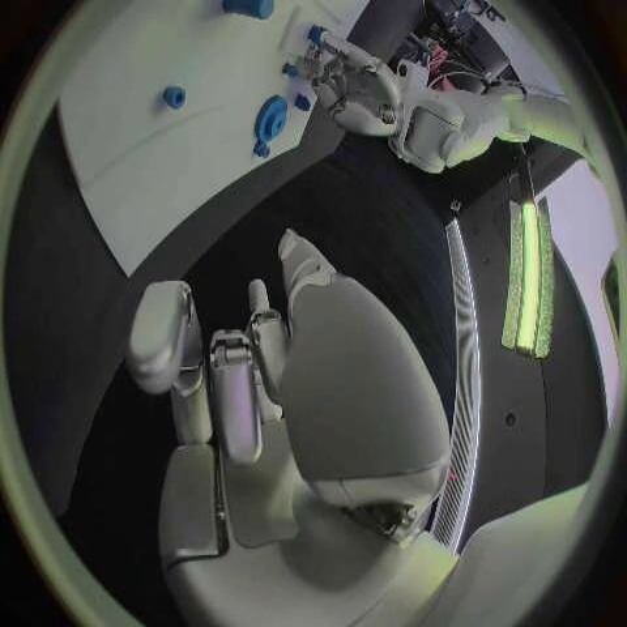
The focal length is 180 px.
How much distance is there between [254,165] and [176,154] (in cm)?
16.6

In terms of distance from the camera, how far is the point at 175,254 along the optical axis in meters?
0.22

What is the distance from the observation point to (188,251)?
0.25 meters

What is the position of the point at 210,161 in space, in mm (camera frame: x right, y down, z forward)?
(-120, -150, 166)

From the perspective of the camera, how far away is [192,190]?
0.17 metres

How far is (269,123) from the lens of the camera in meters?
0.19

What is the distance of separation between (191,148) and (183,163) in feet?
0.05

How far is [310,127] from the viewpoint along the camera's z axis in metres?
0.33

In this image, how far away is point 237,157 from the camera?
205 millimetres

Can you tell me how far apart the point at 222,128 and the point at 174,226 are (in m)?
0.11

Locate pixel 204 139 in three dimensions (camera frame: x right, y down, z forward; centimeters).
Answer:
(-11.2, -15.0, 13.4)

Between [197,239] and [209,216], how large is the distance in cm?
3.8

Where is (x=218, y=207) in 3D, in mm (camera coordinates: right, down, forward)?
(-153, -145, 256)

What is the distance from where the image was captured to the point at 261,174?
0.31 meters

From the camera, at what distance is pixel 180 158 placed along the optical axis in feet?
0.41

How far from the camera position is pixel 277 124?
0.20 metres

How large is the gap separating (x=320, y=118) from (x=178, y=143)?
1.243 ft
